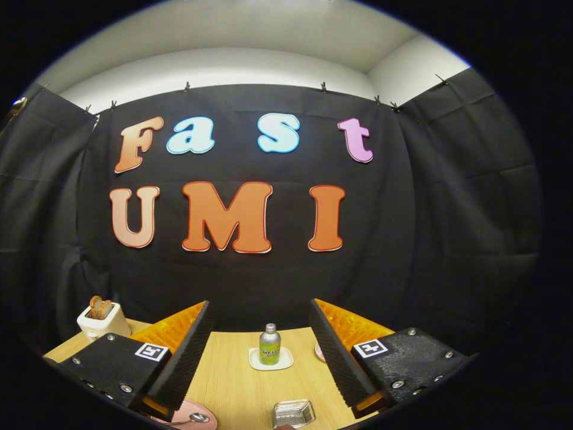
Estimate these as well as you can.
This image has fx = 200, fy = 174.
1. Seen from the camera, which is farther off, the spot at (246,284) or the spot at (296,349)?
the spot at (246,284)
2. What depth does the camera see the spot at (276,255) at (cm)?
74.6 centimeters
3. How far is it from the spot at (422,236) over to the spot at (276,255) (cm)?
72.6 centimeters
